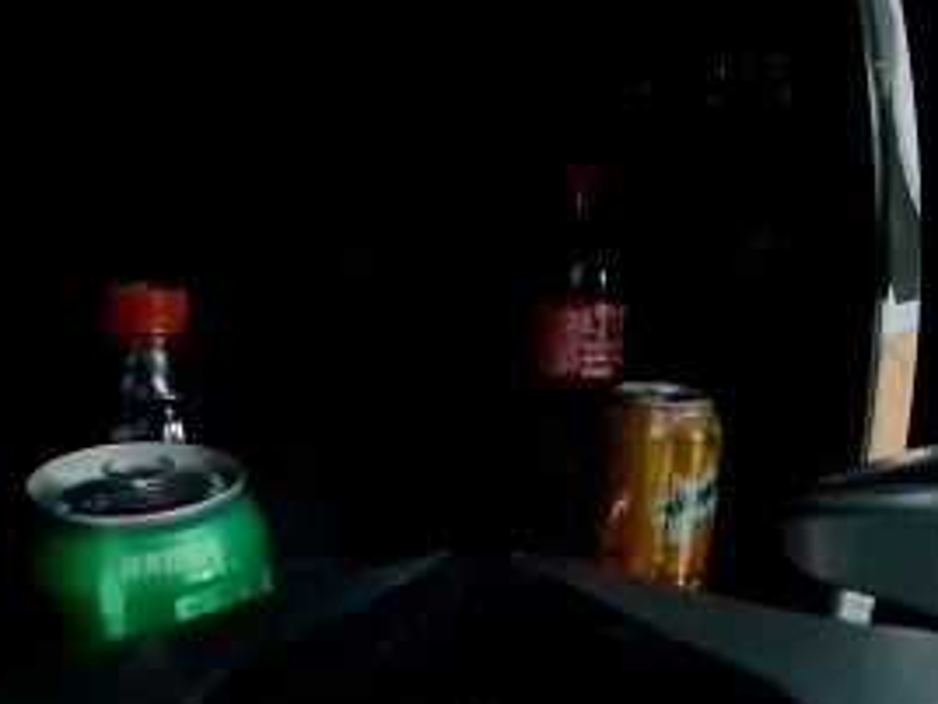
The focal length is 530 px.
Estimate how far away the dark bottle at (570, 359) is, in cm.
28.9
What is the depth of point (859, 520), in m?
0.116
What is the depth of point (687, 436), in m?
0.227
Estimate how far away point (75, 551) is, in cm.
8.6
